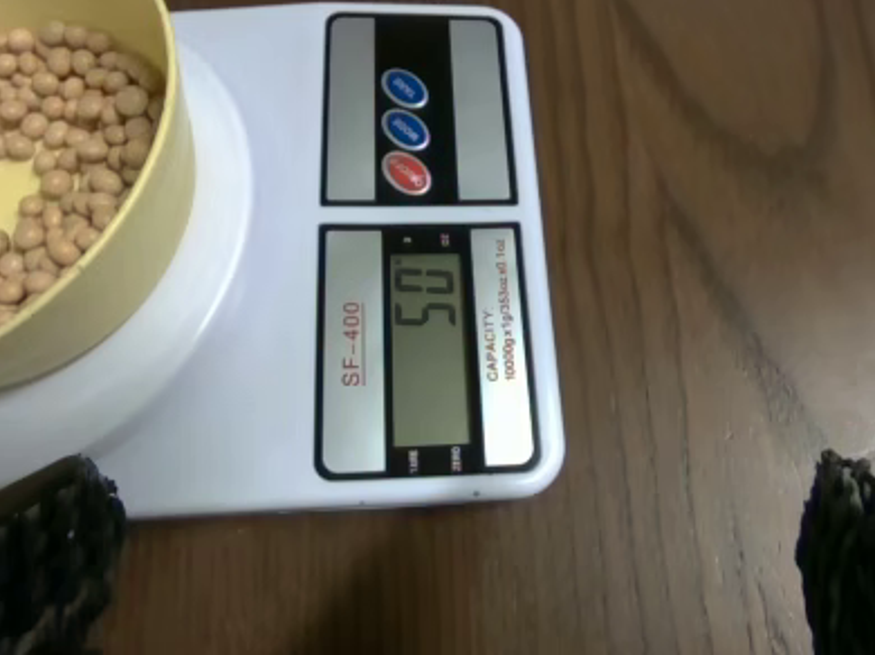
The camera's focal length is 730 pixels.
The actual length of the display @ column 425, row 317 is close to 51 mm.
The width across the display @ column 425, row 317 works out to 19 mm.
